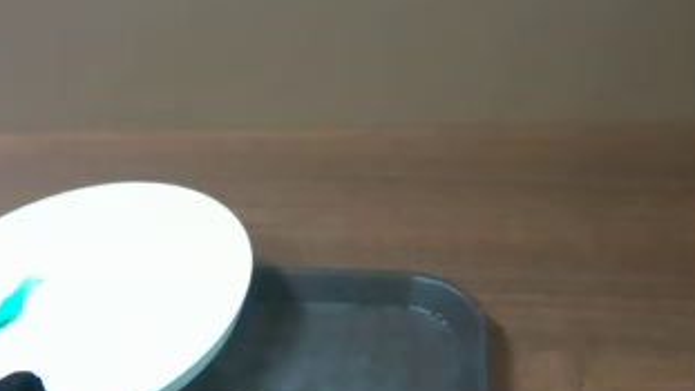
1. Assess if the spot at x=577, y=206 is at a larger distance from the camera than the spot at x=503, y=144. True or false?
false
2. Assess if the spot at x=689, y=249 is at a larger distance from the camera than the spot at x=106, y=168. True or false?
false
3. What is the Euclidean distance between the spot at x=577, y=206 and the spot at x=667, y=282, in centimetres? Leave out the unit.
9.7
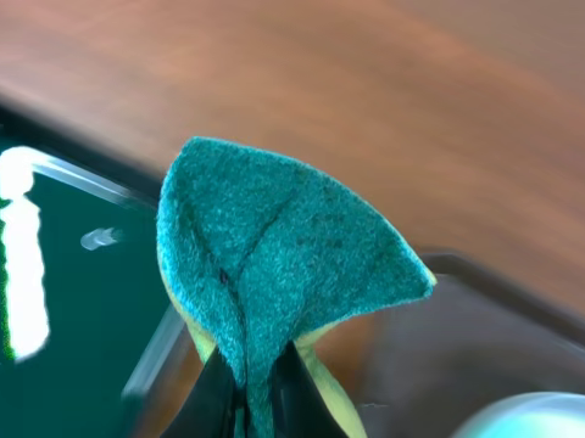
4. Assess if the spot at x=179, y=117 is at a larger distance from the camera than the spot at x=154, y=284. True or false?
true
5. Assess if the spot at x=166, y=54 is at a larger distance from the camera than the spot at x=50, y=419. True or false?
true
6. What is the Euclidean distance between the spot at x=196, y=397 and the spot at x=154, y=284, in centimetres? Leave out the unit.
16.5
